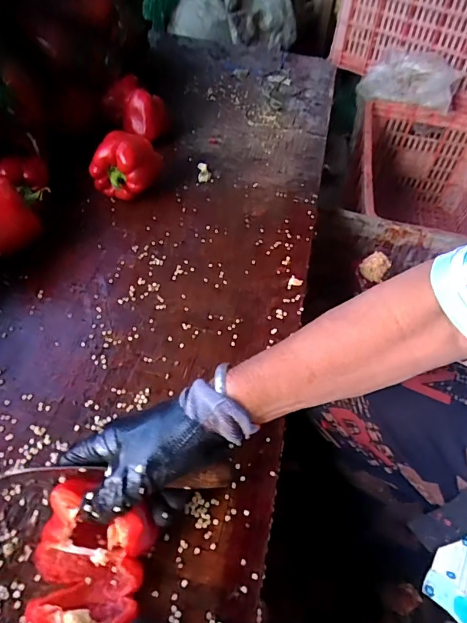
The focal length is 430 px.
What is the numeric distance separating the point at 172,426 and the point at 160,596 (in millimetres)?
137

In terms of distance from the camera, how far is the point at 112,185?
0.616 metres

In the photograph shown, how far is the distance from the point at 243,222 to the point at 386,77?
753 mm

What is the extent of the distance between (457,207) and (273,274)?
90.6 centimetres

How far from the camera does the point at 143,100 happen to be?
2.267 ft

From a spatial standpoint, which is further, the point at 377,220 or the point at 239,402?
the point at 377,220

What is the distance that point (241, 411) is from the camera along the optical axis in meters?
0.304

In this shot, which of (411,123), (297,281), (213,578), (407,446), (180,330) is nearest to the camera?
(213,578)

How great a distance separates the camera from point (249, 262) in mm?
567

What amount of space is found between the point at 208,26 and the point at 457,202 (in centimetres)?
94.7

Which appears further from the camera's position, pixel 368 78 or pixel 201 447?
pixel 368 78

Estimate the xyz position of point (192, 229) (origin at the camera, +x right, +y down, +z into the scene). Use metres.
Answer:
(-0.059, -0.117, 0.604)

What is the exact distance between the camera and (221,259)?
0.564m

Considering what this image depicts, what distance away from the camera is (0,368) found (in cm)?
44.3

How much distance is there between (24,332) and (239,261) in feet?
0.895

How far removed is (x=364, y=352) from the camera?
30.5 centimetres

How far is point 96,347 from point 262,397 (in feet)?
0.772

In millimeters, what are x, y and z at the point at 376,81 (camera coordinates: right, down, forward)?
(362, -582, 1078)

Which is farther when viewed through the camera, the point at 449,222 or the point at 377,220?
the point at 449,222

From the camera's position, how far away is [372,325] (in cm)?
30.4

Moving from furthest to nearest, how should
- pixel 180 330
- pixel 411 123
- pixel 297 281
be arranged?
pixel 411 123 → pixel 297 281 → pixel 180 330

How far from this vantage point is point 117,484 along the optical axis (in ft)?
0.966

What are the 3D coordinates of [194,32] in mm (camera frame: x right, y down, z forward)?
(-126, -909, 1388)
